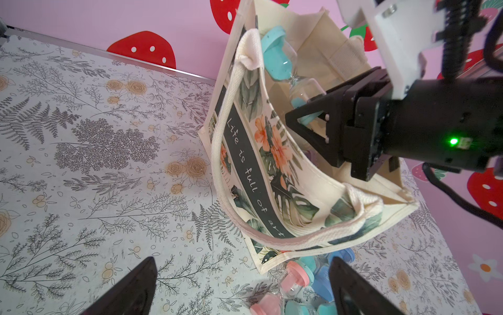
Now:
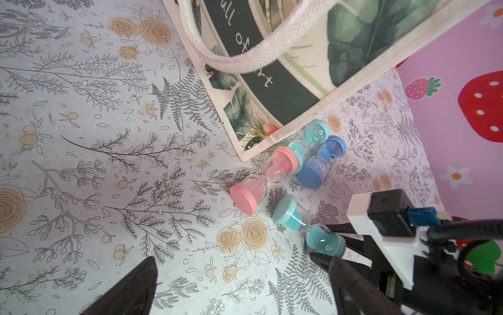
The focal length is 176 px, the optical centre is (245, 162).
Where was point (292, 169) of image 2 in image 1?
[305, 283]
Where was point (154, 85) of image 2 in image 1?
[193, 212]
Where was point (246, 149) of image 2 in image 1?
[263, 262]
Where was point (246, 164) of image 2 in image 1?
[264, 276]
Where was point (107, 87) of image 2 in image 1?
[161, 220]
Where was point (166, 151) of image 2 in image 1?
[199, 271]
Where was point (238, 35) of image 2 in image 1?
[257, 196]
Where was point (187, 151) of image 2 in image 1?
[215, 269]
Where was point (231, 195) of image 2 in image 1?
[251, 311]
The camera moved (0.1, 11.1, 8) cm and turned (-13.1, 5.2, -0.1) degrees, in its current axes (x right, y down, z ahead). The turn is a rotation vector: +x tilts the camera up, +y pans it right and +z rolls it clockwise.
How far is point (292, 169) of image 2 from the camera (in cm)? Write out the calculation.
Match in image 1: (305, 283)
Lens distortion: small, but non-square pixels can throw off triangulation
Depth by eye ≈ 26.3 cm
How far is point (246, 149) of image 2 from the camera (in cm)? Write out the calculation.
Match in image 1: (263, 262)
Lens distortion: small, but non-square pixels can throw off triangulation
Depth by eye ≈ 27.2 cm
